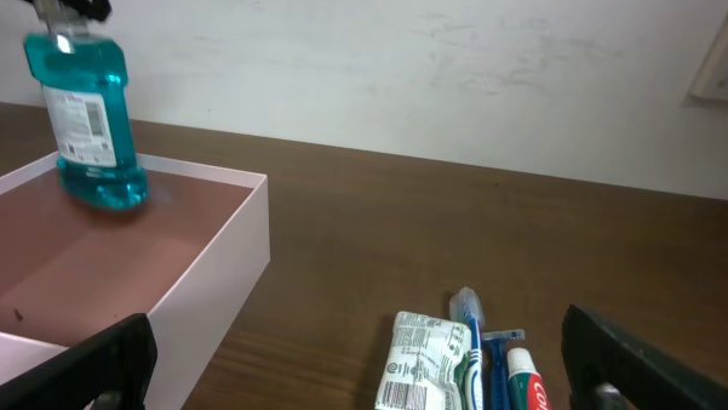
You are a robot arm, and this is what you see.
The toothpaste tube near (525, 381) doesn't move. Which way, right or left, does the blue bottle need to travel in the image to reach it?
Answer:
right
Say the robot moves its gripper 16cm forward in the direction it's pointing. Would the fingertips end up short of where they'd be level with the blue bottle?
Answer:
Yes
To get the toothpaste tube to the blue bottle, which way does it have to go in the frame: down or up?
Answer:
up
